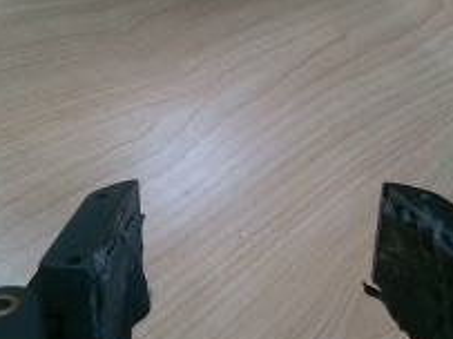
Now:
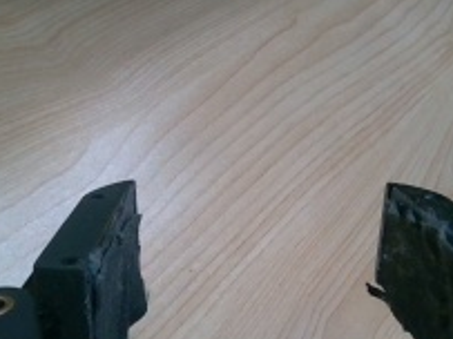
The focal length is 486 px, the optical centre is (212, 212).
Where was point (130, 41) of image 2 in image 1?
[200, 37]
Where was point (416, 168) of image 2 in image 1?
[448, 178]
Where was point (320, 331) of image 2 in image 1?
[351, 307]
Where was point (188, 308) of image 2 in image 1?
[235, 269]
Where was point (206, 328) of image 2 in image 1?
[250, 289]
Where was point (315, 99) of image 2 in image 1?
[359, 105]
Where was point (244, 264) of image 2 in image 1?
[287, 239]
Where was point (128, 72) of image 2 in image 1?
[196, 63]
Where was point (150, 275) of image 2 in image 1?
[205, 236]
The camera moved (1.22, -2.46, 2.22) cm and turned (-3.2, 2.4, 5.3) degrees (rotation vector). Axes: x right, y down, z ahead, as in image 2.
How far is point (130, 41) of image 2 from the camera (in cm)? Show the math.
Match in image 1: (200, 37)
Lens distortion: small
Without the rotation = (200, 37) rotated by (3.2, -2.4, -5.3) degrees = (161, 8)
Disparity in y = 8 - 41 = -33 px
Pixels from centre = 8 - 212 = -204 px
Depth = (focal length * move down - pixels from centre * move ahead) / disparity = (486 * (-2.46) - (-204) * 2.22) / (-33) = (-1195.56 - (-452.88)) / (-33) = -742.68 / (-33) = 22.5 cm
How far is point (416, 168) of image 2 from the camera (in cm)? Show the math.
Match in image 1: (448, 178)
Lens distortion: small
Without the rotation = (448, 178) rotated by (3.2, -2.4, -5.3) degrees = (420, 131)
Disparity in y = 131 - 168 = -37 px
Pixels from centre = 131 - 212 = -81 px
Depth = (focal length * move down - pixels from centre * move ahead) / disparity = (486 * (-2.46) - (-81) * 2.22) / (-37) = (-1195.56 - (-179.82)) / (-37) = -1015.74 / (-37) = 27.5 cm
